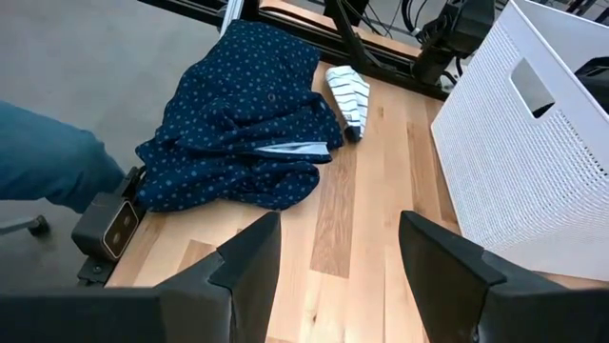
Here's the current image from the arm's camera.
Tell me the sideways distance I'd have to cover to line up with the navy patterned garment seen at 238,124. I need it in centimetres. Return JSON. Positive means right. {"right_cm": -9.5}
how far is the navy patterned garment seen at 238,124 in front of gripper along the direction its pointing
I need it in centimetres. Return JSON. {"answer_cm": 26.4}
